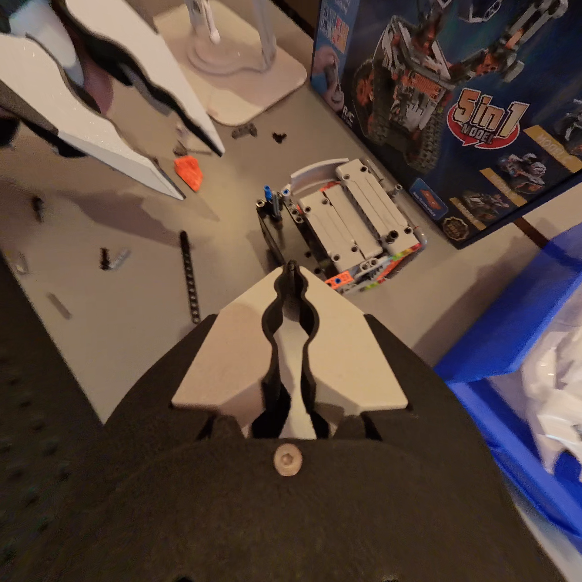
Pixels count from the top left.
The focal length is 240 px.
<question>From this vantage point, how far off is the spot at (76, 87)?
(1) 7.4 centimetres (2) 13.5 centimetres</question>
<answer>(2) 13.5 centimetres</answer>
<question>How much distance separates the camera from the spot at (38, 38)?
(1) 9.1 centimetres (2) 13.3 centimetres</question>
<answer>(2) 13.3 centimetres</answer>
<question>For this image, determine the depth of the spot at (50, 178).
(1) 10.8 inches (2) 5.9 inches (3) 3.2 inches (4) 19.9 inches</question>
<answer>(1) 10.8 inches</answer>
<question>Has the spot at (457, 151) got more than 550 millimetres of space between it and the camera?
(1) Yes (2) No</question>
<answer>(2) No</answer>
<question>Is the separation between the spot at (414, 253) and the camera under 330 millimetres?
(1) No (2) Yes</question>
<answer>(2) Yes</answer>
